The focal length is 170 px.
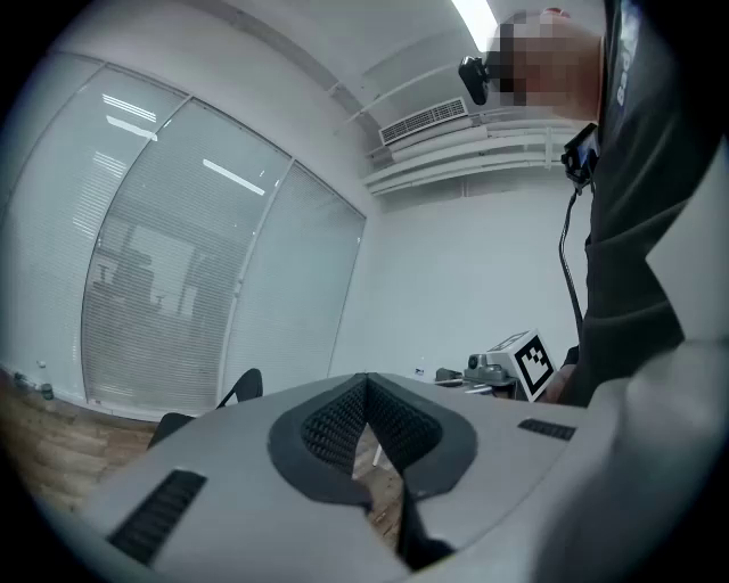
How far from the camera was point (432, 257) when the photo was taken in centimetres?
177.1

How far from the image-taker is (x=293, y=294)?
1.562 m

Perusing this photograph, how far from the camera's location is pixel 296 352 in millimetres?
1621

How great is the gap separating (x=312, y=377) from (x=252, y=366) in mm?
709

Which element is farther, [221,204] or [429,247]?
[429,247]

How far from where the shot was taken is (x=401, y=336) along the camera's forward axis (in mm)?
1706

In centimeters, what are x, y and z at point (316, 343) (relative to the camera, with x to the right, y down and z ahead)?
(-54.2, 57.2, 179.0)

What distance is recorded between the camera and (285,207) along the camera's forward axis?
1.416 m

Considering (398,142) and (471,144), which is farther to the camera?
(398,142)

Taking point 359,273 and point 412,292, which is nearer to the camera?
point 412,292

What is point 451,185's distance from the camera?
1881mm

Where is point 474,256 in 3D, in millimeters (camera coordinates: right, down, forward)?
(1067, -337, 1512)

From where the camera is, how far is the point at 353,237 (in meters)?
2.084

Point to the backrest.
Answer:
(242,386)

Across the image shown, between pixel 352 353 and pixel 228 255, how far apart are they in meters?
1.610

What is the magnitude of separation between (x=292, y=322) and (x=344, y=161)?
2024 millimetres

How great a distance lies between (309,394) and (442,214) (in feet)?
7.300

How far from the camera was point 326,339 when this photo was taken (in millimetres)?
1897
